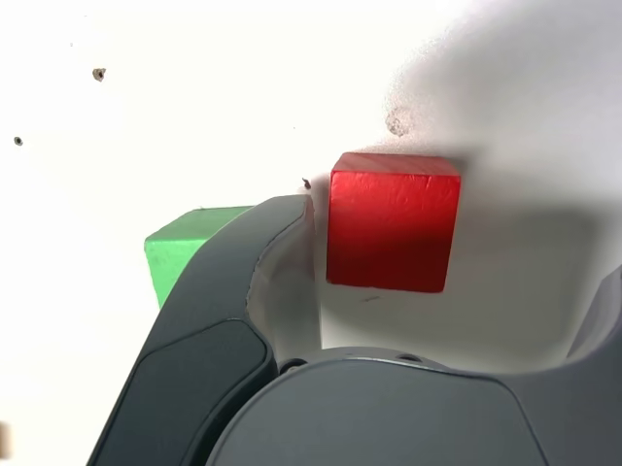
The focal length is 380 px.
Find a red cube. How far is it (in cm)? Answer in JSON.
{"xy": [391, 222], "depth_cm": 12.1}
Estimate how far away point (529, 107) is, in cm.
13.6
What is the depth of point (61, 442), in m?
0.254
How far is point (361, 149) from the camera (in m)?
0.152
